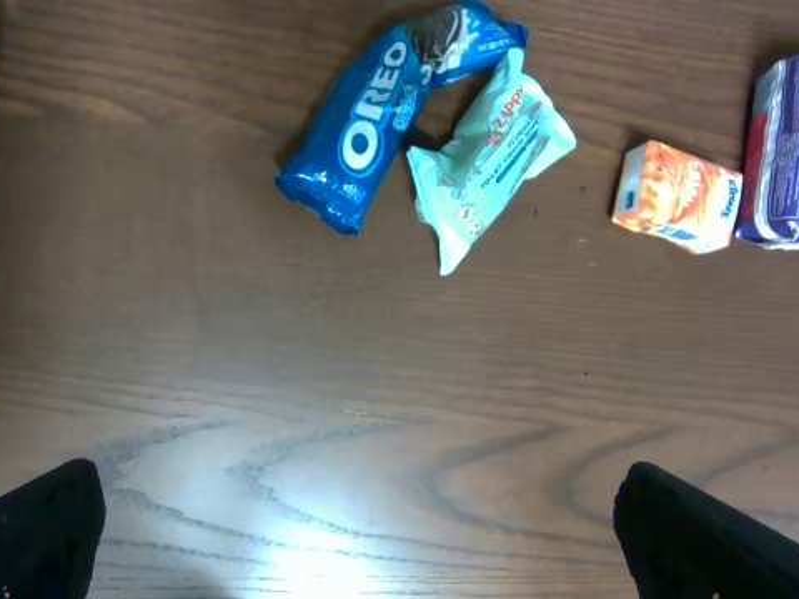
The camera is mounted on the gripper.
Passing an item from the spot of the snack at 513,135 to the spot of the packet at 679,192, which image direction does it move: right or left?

right

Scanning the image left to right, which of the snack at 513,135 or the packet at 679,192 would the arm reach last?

the packet

